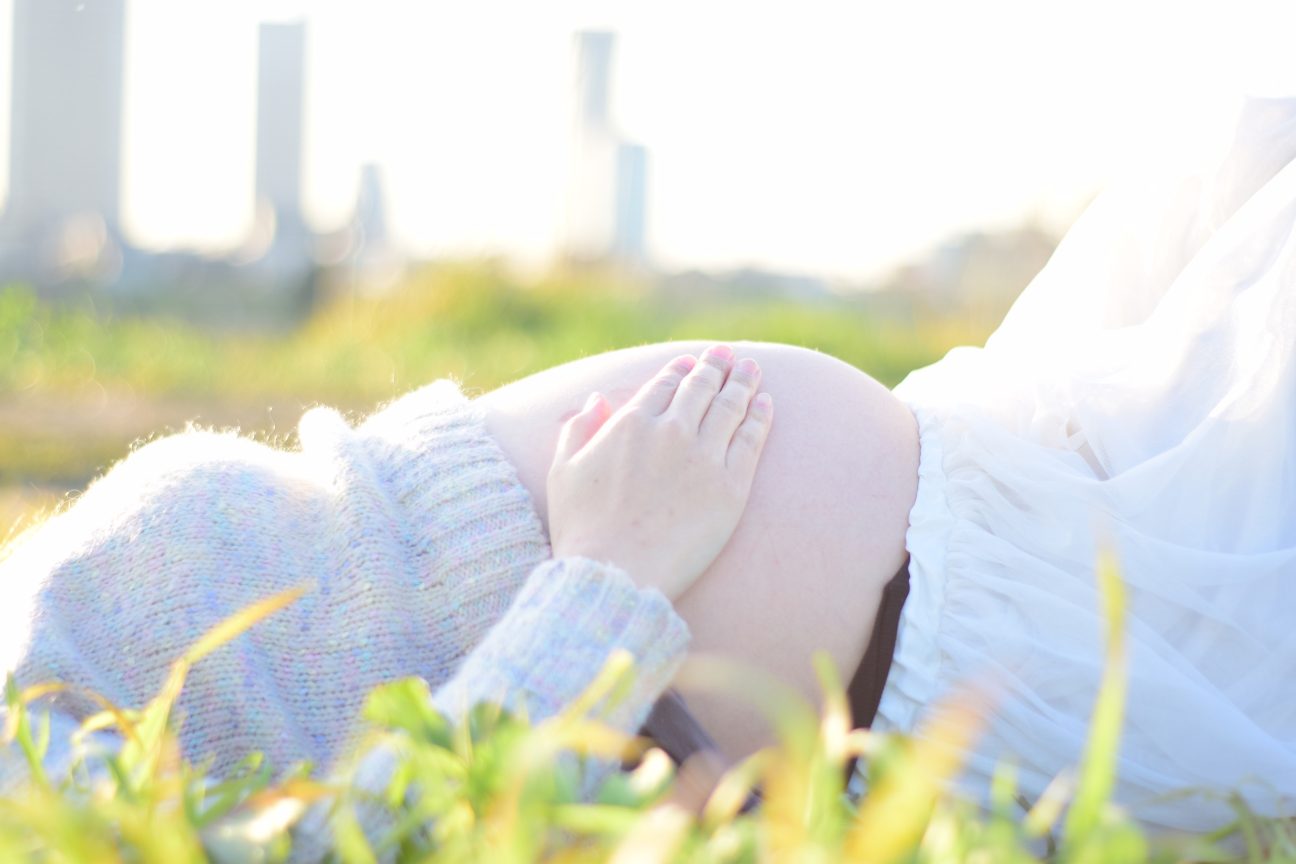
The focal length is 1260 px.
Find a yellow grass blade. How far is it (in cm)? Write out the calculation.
Position in the image: (1104, 711)
Edges: (1081, 841), (1115, 553)
Apparent size = sqrt((1115 - 1081)^2 + (841 - 553)^2) = 290 px
Physical size: about 12.0 cm
Distance from the camera = focal length * physical size / apparent size = 1260 * 12.0 / 290 = 52.1 cm
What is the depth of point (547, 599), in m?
0.751
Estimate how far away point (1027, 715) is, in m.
0.776
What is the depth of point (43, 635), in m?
0.758
